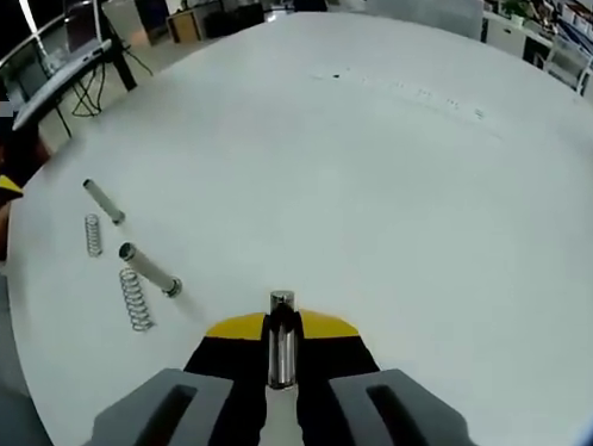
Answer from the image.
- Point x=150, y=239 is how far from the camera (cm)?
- Point x=150, y=239 sits about 19.7 cm away.
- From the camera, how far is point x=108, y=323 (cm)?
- Point x=108, y=323 sits about 15.1 cm away.
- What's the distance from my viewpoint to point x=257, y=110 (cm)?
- Roughly 29.7 cm from the viewpoint.
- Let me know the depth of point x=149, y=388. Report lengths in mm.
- It's 49 mm away.
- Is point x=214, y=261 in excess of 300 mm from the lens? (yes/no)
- no
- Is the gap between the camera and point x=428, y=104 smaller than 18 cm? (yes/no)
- no
